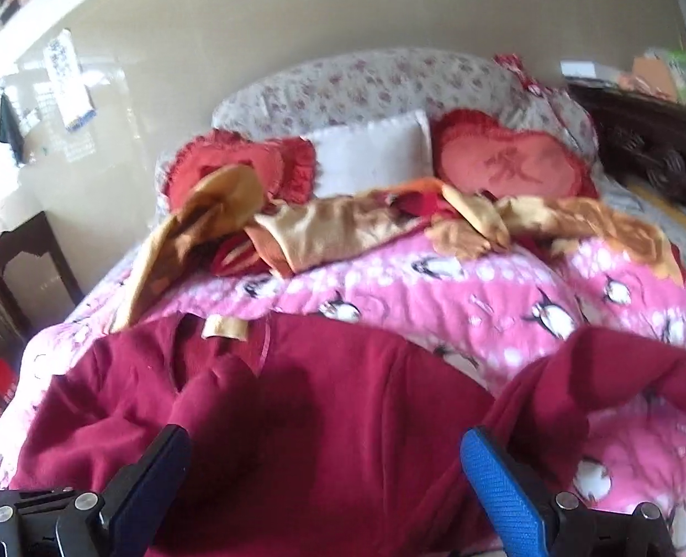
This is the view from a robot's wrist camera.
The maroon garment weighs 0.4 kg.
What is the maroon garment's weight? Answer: 0.4 kg
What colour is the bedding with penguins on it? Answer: The bedding with penguins is pink.
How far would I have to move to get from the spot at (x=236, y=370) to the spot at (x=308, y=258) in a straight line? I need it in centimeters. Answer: The distance is about 18.0 cm.
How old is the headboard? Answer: Can't tell from the photo.
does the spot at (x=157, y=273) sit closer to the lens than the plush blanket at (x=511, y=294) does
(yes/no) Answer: No
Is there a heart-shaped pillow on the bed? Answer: Yes, there is a heart-shaped pillow on the bed.
